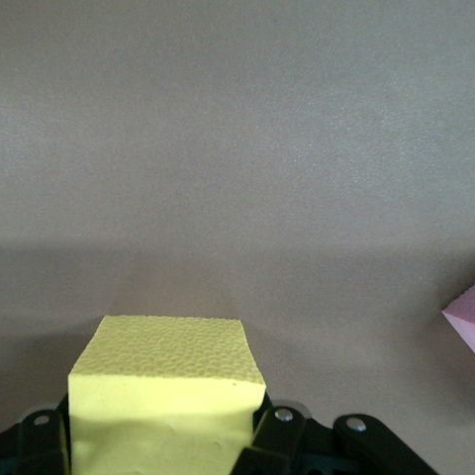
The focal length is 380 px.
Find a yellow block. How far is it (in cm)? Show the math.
Position in the image: (167, 390)
Edge pixels: (69, 395), (263, 395)
Size in the image = 263 - 69 = 194 px
Real size ~ 5.7 cm
Distance = focal length * real size / size in the image = 380 * 5.7 / 194 = 11.2 cm
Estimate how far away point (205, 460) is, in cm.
11.2
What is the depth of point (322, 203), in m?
0.167
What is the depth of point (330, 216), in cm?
16.8
